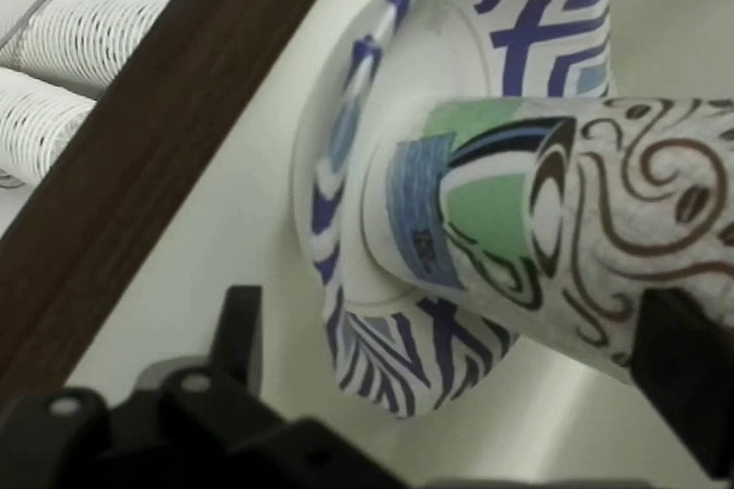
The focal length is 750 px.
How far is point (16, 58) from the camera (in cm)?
73.6
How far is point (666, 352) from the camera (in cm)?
15.0
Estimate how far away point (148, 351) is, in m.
0.18
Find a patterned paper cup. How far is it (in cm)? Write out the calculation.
Pixel: (553, 206)
Edges: (619, 98), (624, 362)
Size in pixels = sqrt((624 - 619)**2 + (362 - 98)**2) = 264 px
Physical size ~ 6.8 cm
Depth = focal length * physical size / size in pixels = 750 * 6.8 / 264 = 19.3 cm
